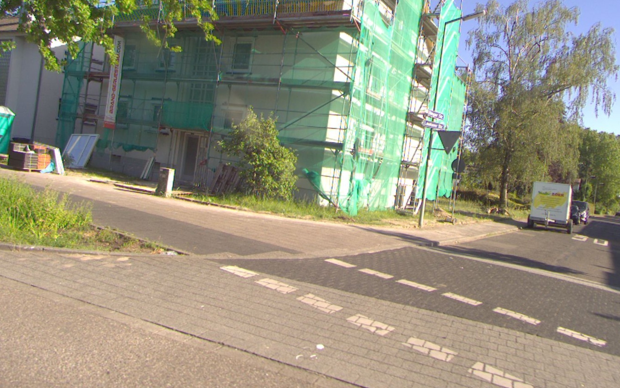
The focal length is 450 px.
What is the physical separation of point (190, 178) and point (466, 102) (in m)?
16.3

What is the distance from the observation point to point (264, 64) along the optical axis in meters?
18.2

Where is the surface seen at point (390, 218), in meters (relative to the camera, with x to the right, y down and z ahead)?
(3.02, 0.87, 16.91)

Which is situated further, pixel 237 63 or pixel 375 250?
pixel 237 63

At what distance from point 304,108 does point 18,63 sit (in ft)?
70.2

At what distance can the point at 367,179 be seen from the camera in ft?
64.8

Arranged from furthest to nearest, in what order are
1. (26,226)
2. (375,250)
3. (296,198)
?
(296,198) > (375,250) > (26,226)

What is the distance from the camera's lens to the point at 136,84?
22.5m

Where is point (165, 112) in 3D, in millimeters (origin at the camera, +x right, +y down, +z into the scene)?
(-6075, -3342, 19715)

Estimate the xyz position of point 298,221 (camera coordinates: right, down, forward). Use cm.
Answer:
(-28, 68, 1187)

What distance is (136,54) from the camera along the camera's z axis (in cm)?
2092

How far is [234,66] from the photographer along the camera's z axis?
17848 millimetres

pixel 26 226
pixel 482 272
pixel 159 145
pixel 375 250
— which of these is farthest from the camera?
pixel 159 145

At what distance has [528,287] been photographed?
23.3ft

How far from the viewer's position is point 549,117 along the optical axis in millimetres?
29281

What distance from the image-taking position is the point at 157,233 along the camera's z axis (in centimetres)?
804

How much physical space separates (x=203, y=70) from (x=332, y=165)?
650 cm

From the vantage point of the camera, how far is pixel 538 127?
30.8m

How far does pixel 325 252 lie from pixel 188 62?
1528cm

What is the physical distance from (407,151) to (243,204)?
11.6 m

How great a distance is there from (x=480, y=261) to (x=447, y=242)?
337cm

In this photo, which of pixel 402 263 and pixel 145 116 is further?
pixel 145 116

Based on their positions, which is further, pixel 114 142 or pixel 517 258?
pixel 114 142
